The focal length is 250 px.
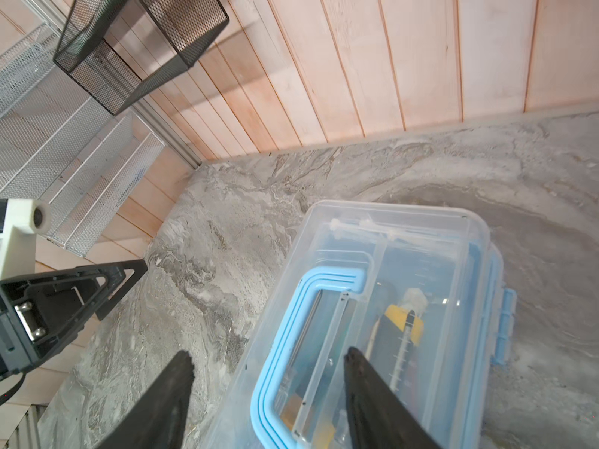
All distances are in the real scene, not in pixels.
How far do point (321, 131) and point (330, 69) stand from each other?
0.122m

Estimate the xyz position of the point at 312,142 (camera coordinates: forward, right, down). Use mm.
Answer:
(561, 24, -169)

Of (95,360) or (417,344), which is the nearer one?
(417,344)

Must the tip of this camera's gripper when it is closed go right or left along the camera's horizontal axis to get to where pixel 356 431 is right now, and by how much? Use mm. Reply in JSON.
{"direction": "right", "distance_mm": 33}

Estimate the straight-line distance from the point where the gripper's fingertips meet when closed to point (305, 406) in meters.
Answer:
0.097

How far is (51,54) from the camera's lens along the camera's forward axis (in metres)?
0.459

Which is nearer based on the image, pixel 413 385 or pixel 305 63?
pixel 413 385

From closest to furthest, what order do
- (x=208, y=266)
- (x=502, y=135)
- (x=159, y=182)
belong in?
(x=502, y=135), (x=208, y=266), (x=159, y=182)

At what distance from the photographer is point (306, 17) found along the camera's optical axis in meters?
0.370

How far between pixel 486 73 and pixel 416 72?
80 mm

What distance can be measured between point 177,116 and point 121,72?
167 millimetres

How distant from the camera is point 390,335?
0.204 m

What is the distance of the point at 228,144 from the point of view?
68.3cm

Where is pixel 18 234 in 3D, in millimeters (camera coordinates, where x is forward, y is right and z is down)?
(198, -263, 9)

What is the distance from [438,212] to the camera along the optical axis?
0.197 metres

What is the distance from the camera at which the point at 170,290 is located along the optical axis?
500 millimetres

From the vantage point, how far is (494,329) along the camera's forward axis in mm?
183

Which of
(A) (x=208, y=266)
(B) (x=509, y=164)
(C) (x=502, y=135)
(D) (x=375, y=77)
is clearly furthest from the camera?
(A) (x=208, y=266)

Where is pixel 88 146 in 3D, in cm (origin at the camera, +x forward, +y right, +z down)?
(55.2, -52.7, -18.2)

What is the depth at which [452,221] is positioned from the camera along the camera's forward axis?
0.630ft

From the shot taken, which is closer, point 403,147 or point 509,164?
point 509,164

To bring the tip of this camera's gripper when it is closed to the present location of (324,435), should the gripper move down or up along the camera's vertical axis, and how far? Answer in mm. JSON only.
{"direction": "down", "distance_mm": 78}

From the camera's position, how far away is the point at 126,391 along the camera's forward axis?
1.340 feet

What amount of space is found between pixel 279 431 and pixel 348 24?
1.456ft

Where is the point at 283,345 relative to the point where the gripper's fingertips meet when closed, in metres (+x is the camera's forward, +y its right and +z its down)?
(0.104, 0.001, 0.040)

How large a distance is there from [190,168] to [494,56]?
764 mm

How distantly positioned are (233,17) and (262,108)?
16.4 cm
